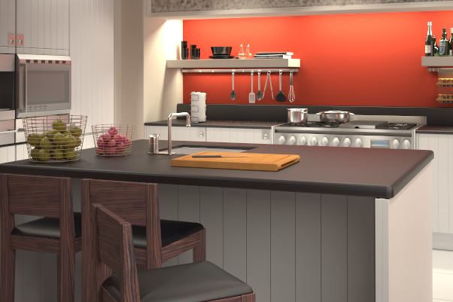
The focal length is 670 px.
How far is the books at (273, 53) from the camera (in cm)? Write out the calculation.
Edge pixels: (254, 54), (293, 53)
True size ≈ 39.5 cm
Size in the image = √((293 - 254)² + (54 - 53)²) = 39 px
Depth = focal length · true size / size in the image = 670 · 39.5 / 39 = 678.6 cm
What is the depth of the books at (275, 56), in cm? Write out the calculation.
Edge pixels: (253, 55), (291, 55)
True size ≈ 39.5 cm
Size in the image = 291 - 253 = 38 px
Depth = focal length · true size / size in the image = 670 · 39.5 / 38 = 696.4 cm
